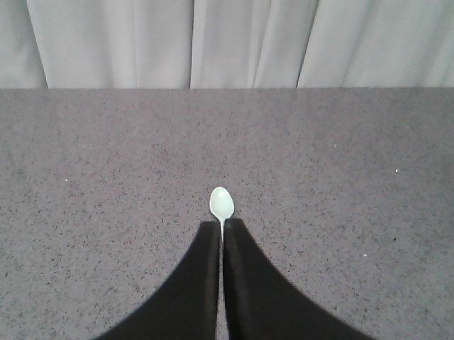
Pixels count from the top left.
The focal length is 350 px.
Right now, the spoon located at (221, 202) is 0.357 metres from the gripper tips.
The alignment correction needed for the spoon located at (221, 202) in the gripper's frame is 0.009 metres to the right and 0.164 metres down.
